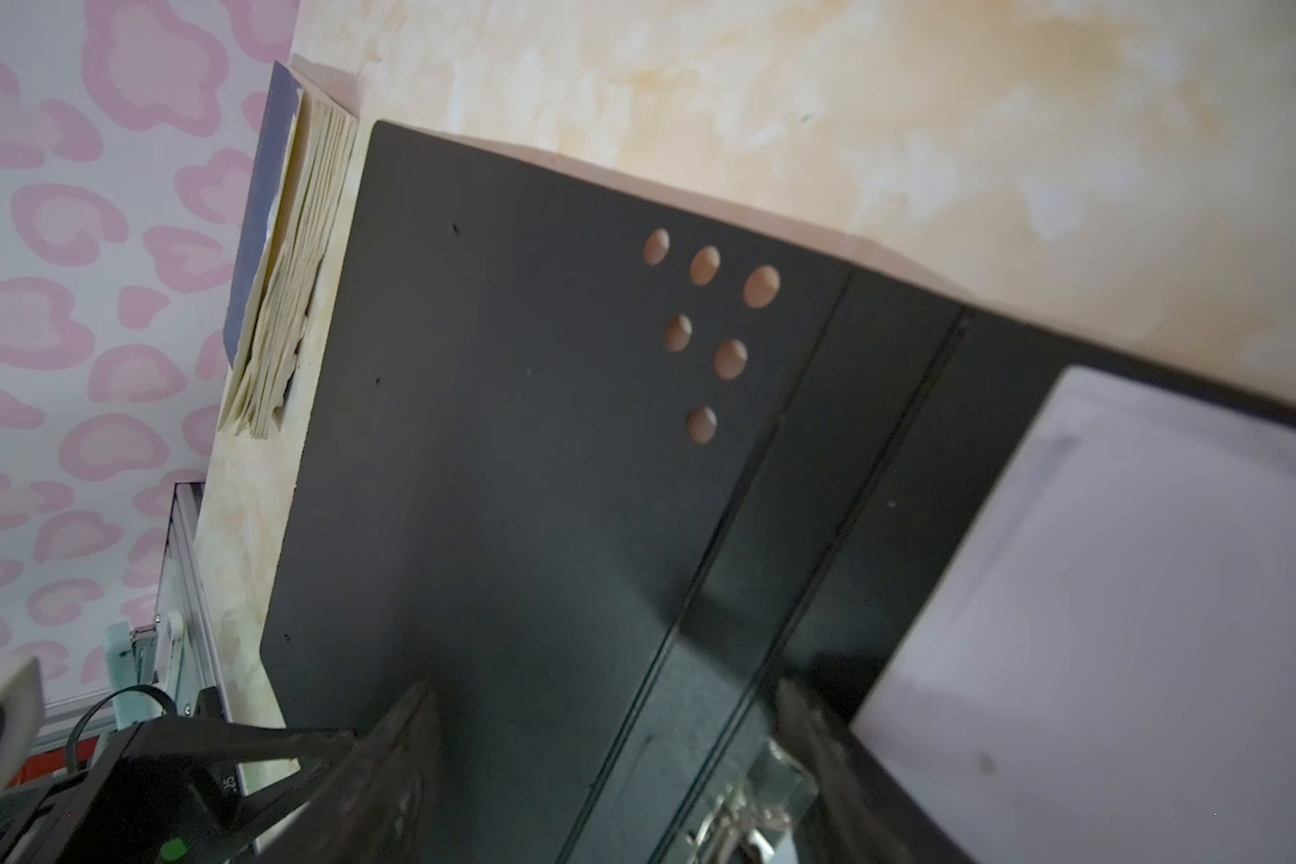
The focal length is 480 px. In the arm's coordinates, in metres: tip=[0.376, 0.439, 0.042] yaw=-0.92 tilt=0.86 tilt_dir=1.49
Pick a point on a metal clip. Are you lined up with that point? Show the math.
Metal clip: at (755, 808)
Spot straight below the gripper: (663, 671)
Gap right in the image ≈ 0.021 m
Gap up in the image ≈ -0.020 m
Image right, in the arm's axes = (cos(yaw), sin(yaw)) = (cos(-0.92), sin(-0.92)) = (0.606, -0.796)
Image up, in the arm's axes = (-sin(yaw), cos(yaw)) = (0.796, 0.606)
Move = gap right × image right + gap up × image up = 0.021 × (0.606, -0.796) + (-0.020) × (0.796, 0.606) = (-0.003, -0.029) m
New position = tip + move = (0.376, 0.439) + (-0.003, -0.029) = (0.373, 0.410) m
Distance to move = √((-0.003)² + (-0.029)²) = 0.029 m
Lined up (within 0.02 m)? 0.029 ≥ 0.02, so no
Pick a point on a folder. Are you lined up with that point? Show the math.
Folder: at (516, 448)
Spot straight below the gripper: (663, 671)
Gap right in the image ≈ -0.051 m
Gap up in the image ≈ 0.049 m
Image right, in the arm's axes = (cos(yaw), sin(yaw)) = (cos(-0.92), sin(-0.92)) = (0.606, -0.796)
Image up, in the arm's axes = (-sin(yaw), cos(yaw)) = (0.796, 0.606)
Move = gap right × image right + gap up × image up = -0.051 × (0.606, -0.796) + 0.049 × (0.796, 0.606) = (0.008, 0.070) m
New position = tip + move = (0.376, 0.439) + (0.008, 0.070) = (0.384, 0.509) m
Distance to move = √(0.008² + 0.070²) = 0.070 m
Lined up (within 0.02 m)? 0.070 ≥ 0.02, so no
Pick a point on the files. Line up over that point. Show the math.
Files: at (1115, 598)
Spot straight below the gripper: (663, 671)
Gap right in the image ≈ 0.073 m
Gap up in the image ≈ 0.027 m
Image right, in the arm's axes = (cos(yaw), sin(yaw)) = (cos(-0.92), sin(-0.92)) = (0.606, -0.796)
Image up, in the arm's axes = (-sin(yaw), cos(yaw)) = (0.796, 0.606)
Move = gap right × image right + gap up × image up = 0.073 × (0.606, -0.796) + 0.027 × (0.796, 0.606) = (0.066, -0.042) m
New position = tip + move = (0.376, 0.439) + (0.066, -0.042) = (0.442, 0.397) m
Distance to move = √(0.066² + (-0.042)²) = 0.078 m
Already lined up (within 0.02 m)? 0.078 ≥ 0.02, so no
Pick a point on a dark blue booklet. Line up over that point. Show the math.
Dark blue booklet: at (269, 224)
Spot straight below the gripper: (663, 671)
Gap right in the image ≈ -0.226 m
Gap up in the image ≈ 0.162 m
Image right, in the arm's axes = (cos(yaw), sin(yaw)) = (cos(-0.92), sin(-0.92)) = (0.606, -0.796)
Image up, in the arm's axes = (-sin(yaw), cos(yaw)) = (0.796, 0.606)
Move = gap right × image right + gap up × image up = -0.226 × (0.606, -0.796) + 0.162 × (0.796, 0.606) = (-0.008, 0.278) m
New position = tip + move = (0.376, 0.439) + (-0.008, 0.278) = (0.368, 0.717) m
Distance to move = √((-0.008)² + 0.278²) = 0.278 m
Already lined up (within 0.02 m)? 0.278 ≥ 0.02, so no
